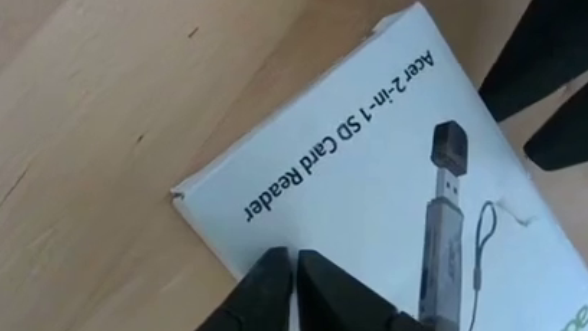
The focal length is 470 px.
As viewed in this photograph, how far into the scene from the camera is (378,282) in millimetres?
107

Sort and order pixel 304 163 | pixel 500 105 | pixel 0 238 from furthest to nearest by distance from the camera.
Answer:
pixel 500 105 > pixel 304 163 > pixel 0 238

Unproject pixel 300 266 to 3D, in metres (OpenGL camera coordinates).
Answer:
(0.001, -0.021, -0.097)

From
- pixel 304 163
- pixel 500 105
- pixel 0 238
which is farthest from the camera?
pixel 500 105

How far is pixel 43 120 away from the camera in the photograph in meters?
0.082

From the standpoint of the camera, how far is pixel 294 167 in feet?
0.324

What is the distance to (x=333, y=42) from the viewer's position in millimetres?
109

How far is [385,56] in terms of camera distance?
0.366 ft

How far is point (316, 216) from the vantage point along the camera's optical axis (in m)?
0.100

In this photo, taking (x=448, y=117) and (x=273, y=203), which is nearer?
(x=273, y=203)

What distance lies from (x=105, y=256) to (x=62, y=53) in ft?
0.130

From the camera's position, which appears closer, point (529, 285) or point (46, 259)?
point (46, 259)

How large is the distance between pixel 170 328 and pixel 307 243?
0.108 feet

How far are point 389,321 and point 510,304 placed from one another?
0.212 feet

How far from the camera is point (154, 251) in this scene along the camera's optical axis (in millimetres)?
89

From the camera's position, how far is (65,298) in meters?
0.081

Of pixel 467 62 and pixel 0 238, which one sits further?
pixel 467 62

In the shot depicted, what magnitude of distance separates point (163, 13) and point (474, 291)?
0.312 ft

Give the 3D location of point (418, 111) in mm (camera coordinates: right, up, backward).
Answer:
(28, 12, -113)

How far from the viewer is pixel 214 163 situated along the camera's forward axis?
95 millimetres

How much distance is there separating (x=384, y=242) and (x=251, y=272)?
0.033 m

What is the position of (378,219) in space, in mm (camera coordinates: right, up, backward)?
(18, -12, -106)

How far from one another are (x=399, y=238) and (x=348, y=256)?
0.013m
